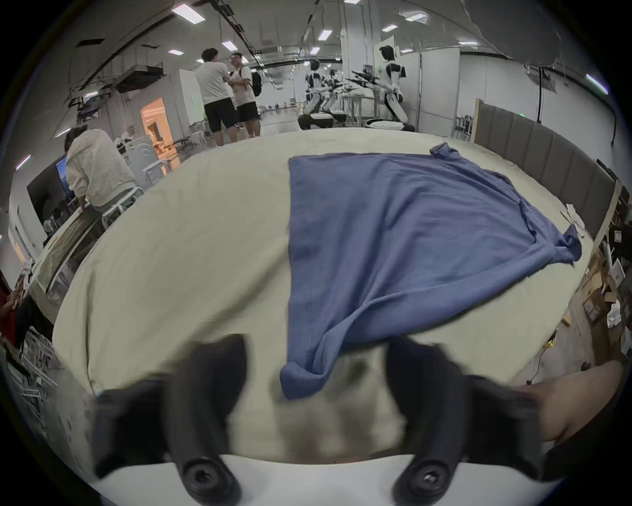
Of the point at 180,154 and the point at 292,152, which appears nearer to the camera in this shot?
the point at 292,152

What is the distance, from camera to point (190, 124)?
14.728 feet

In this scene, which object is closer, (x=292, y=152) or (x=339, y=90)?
(x=292, y=152)

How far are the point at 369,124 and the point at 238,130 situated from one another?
6.402 feet

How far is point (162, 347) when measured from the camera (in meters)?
0.123

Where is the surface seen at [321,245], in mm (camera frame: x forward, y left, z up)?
(204, -5, 9)

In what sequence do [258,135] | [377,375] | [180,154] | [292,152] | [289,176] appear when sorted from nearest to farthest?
[377,375] → [289,176] → [292,152] → [258,135] → [180,154]

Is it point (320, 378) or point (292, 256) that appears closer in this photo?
point (320, 378)

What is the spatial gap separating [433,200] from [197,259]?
1.217 feet

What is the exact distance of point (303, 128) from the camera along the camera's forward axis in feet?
10.822

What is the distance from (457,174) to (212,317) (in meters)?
0.538

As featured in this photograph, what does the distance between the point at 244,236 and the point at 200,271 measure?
74 millimetres

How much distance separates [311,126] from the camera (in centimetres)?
325.0

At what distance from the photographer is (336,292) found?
159mm

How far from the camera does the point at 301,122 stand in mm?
3180

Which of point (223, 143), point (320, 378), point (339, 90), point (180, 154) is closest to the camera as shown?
point (320, 378)

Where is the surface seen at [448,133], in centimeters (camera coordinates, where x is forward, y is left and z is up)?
(202.5, -205.0, 186.1)

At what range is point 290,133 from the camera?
841 millimetres

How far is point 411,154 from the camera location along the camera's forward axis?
45.3 centimetres

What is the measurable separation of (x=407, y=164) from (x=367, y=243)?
33.8 centimetres

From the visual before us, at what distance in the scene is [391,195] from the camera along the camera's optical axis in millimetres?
277

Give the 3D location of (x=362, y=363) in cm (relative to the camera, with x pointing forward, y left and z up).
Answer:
(11.5, -3.3, -7.8)

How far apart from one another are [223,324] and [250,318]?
2.6 cm
